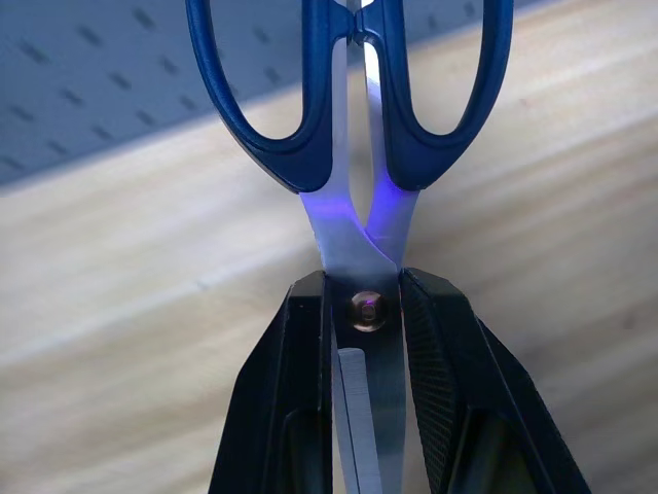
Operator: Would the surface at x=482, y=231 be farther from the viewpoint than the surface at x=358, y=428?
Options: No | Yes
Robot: Yes
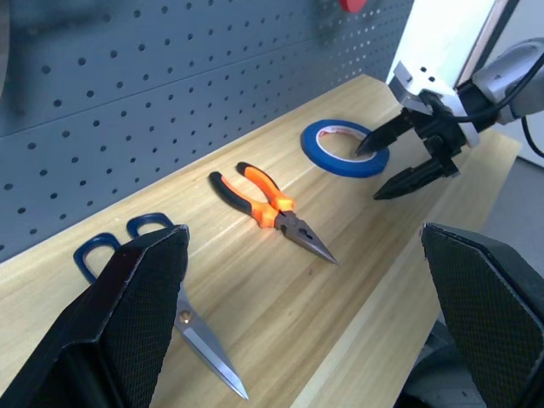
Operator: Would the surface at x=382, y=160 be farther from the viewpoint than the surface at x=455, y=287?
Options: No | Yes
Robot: Yes
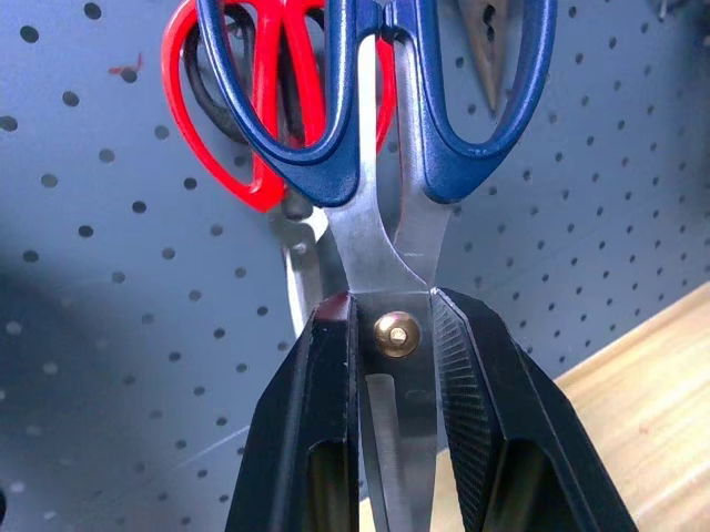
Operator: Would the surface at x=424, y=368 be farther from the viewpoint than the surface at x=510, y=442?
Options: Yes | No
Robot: Yes
